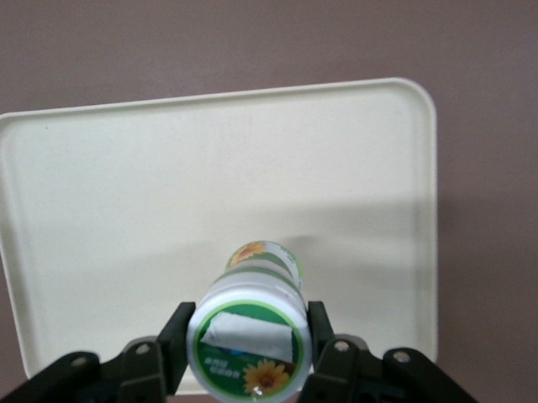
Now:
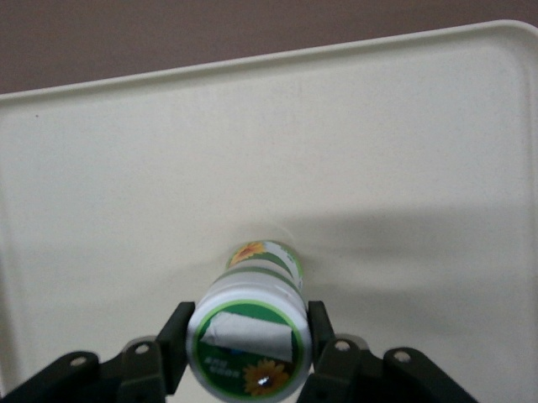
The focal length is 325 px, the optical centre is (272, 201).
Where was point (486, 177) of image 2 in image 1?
[384, 190]
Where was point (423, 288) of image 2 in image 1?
[336, 269]
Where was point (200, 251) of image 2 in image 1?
[172, 236]
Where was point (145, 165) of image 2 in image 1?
[131, 170]
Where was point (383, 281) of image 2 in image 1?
[307, 263]
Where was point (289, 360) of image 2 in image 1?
moved
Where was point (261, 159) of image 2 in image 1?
[220, 170]
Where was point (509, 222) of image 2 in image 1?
[399, 223]
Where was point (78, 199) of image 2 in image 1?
[79, 194]
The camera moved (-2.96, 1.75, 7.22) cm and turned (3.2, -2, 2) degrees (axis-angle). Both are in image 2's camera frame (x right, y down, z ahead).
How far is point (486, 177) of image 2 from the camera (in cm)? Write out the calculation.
Same point in image 1: (384, 190)
Lens distortion: small
Without the rotation = (384, 190) rotated by (-3.2, 2, -2) degrees = (397, 204)
Shift in x = 397 - 486 = -89 px
Pixels from centre = 397 - 272 = 125 px
Depth = (focal length * move right - pixels from centre * move ahead) / shift = (325 * (-2.96) - 125 * 7.22) / (-89) = (-962 - 902.5) / (-89) = -1864.5 / (-89) = 20.9 cm
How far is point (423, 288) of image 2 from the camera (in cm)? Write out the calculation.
Same point in image 1: (336, 269)
Lens distortion: small
Without the rotation = (336, 269) rotated by (-3.2, 2, -2) degrees = (352, 286)
Shift in x = 352 - 423 = -71 px
Pixels from centre = 352 - 272 = 80 px
Depth = (focal length * move right - pixels from centre * move ahead) / shift = (325 * (-2.96) - 80 * 7.22) / (-71) = (-962 - 577.6) / (-71) = -1539.6 / (-71) = 21.7 cm
